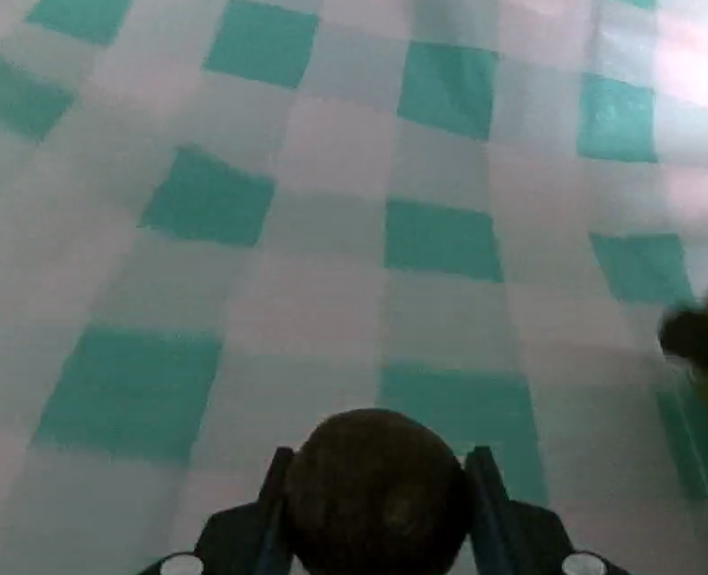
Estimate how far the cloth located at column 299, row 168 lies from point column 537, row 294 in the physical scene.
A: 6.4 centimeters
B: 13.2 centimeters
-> B
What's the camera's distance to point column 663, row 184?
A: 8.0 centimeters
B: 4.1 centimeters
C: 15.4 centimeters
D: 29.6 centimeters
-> D
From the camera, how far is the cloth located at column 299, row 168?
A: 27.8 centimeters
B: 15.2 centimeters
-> A
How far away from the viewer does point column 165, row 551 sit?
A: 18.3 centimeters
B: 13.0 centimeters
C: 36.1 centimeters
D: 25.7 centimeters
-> B
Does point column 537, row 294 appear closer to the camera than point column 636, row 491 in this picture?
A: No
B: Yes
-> A
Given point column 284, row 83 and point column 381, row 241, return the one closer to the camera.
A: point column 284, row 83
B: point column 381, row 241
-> B
